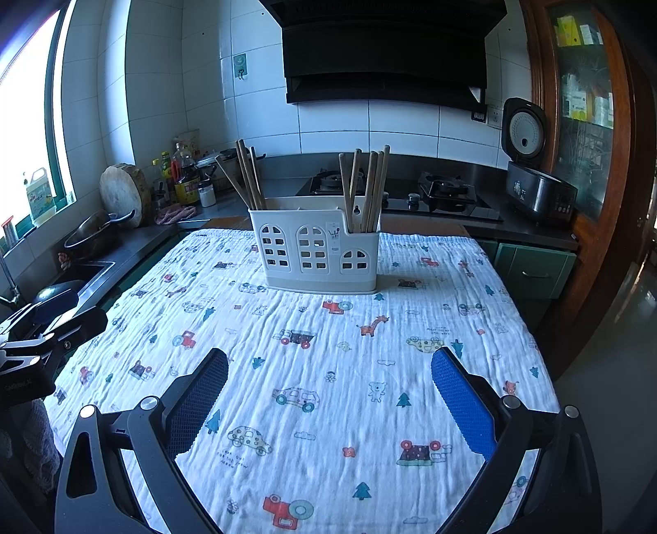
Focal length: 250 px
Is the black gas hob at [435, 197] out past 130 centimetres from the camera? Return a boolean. False
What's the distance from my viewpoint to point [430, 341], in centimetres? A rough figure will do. 31 centimetres.
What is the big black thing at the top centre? It is a range hood.
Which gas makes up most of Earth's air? Nitrogen
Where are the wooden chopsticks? The wooden chopsticks are in the white plastic holder.
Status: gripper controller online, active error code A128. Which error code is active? The active error code is A128.
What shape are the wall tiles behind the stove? Rectangular
